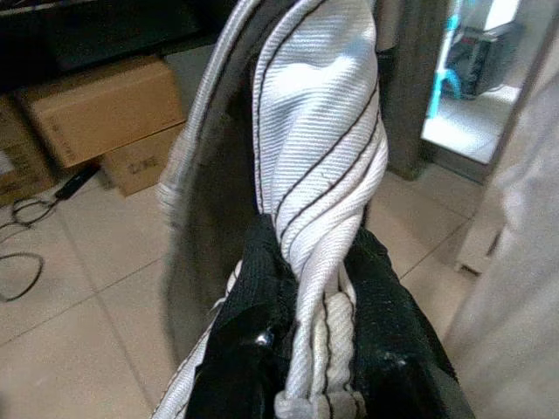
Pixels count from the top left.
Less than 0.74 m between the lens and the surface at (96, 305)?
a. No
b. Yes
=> a
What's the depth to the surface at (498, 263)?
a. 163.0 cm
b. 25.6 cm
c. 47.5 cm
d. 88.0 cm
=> c
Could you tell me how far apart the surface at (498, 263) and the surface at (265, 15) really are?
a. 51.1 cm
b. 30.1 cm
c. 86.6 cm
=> a
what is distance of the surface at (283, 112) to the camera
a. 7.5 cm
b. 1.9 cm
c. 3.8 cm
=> a
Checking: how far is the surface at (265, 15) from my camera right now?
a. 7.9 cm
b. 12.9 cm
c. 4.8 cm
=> a
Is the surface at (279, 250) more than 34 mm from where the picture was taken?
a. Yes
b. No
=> a
